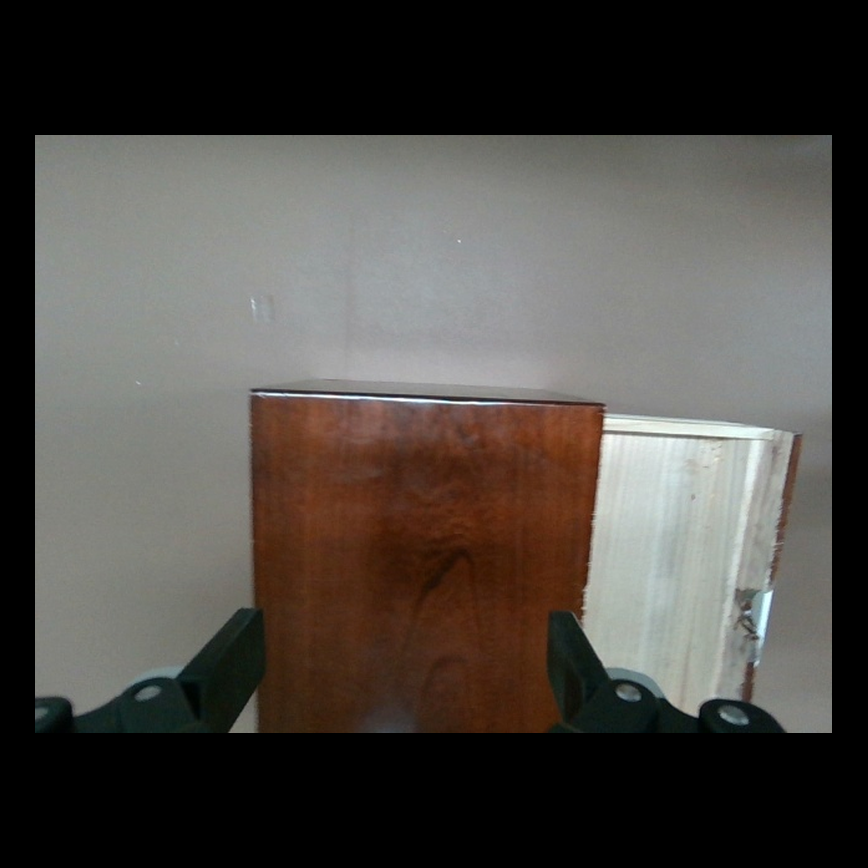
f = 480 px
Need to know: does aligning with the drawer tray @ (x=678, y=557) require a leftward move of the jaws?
No
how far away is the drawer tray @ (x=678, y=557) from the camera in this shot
About 470 millimetres
